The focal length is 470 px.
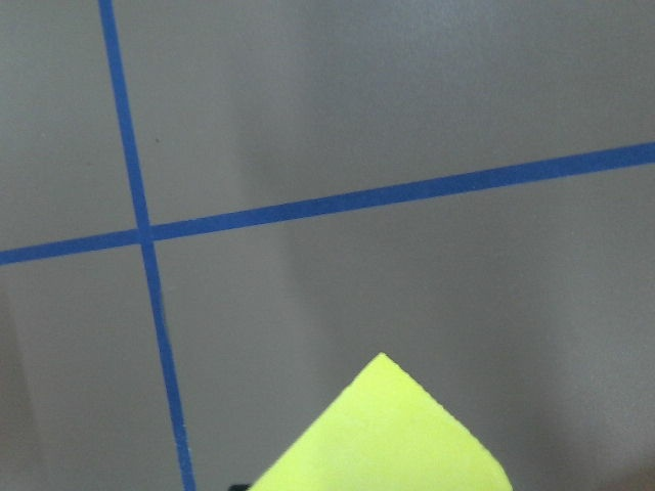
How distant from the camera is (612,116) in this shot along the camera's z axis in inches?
9.71

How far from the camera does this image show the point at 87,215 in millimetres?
340

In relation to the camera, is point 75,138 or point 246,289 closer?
point 246,289

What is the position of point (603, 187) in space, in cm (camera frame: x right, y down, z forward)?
(14.7, -3.0, 25.1)

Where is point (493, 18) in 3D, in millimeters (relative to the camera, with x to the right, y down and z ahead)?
(91, -123, 257)

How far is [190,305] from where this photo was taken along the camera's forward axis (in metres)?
0.32

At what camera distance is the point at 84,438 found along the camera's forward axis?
0.36 meters

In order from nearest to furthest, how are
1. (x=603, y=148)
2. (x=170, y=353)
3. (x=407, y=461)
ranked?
(x=407, y=461)
(x=603, y=148)
(x=170, y=353)

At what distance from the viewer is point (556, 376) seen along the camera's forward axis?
266 mm

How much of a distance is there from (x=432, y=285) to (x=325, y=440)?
17.1 centimetres

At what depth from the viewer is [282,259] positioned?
0.991 feet

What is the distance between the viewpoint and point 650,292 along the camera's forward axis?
0.820 ft

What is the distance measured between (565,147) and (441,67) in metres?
0.08

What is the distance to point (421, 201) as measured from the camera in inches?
10.86

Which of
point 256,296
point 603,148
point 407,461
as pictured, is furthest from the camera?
point 256,296

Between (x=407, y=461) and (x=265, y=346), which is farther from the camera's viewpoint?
(x=265, y=346)

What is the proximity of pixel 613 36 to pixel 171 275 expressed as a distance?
0.30 metres

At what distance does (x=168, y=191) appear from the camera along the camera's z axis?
32.0cm

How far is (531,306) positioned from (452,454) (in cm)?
17.0

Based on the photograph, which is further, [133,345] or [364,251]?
[133,345]

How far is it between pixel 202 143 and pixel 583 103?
227 mm

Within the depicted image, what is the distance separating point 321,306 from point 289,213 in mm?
62

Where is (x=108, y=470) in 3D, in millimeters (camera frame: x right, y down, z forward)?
(-166, 172, 356)
